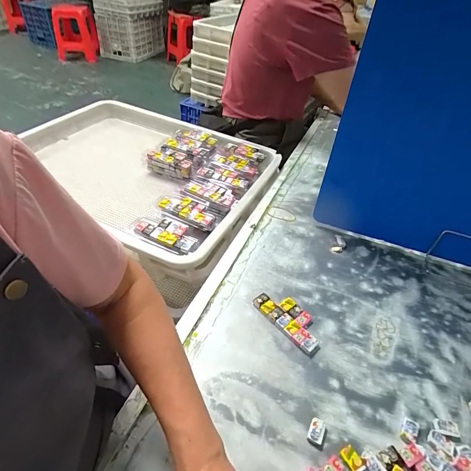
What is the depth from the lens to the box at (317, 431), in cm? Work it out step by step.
Edges: (321, 419), (313, 445)
Actual span across the view ≈ 3.3 cm
Apparent span = √((321 - 313)² + (445 - 419)²) = 27 px
Focal length ≈ 310 px
Depth = focal length · actual span / apparent span = 310 · 3.3 / 27 = 37.9 cm
